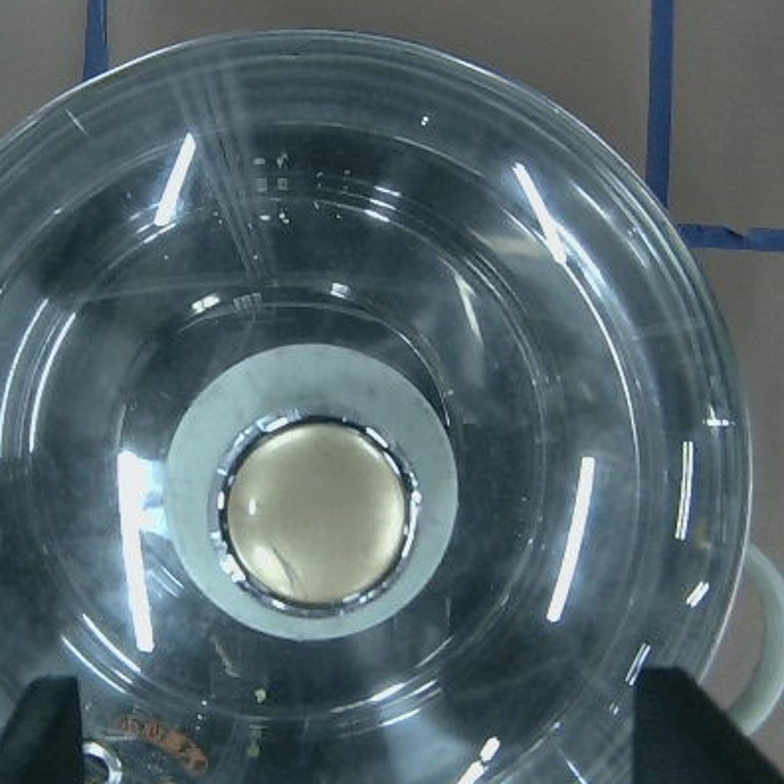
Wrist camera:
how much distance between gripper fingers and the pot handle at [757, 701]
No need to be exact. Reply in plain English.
7 inches away.

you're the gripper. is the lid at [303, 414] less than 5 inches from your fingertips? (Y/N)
Y.

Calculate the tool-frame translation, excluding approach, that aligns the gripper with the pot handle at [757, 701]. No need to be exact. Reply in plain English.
Move the gripper 5 inches right and 2 inches down.

